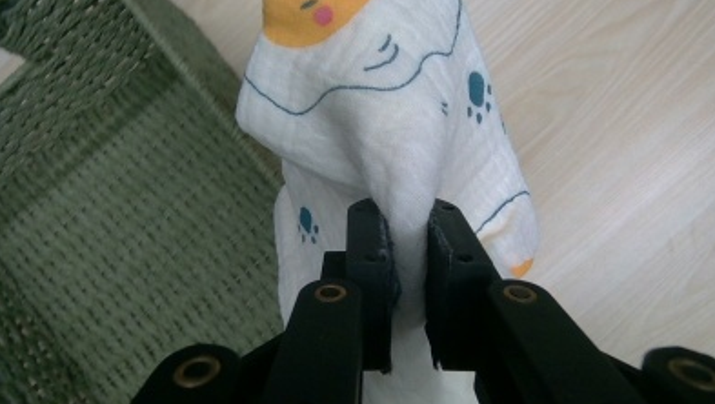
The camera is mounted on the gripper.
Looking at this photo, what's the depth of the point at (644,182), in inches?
11.4 in.

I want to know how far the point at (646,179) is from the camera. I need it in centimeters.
I'd say 28.9 cm.

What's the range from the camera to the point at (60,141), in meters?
Maybe 0.336 m.

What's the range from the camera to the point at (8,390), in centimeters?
I'd estimate 28.1 cm.

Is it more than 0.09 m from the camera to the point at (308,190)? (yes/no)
yes

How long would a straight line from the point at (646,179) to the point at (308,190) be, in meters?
0.273 m or so.

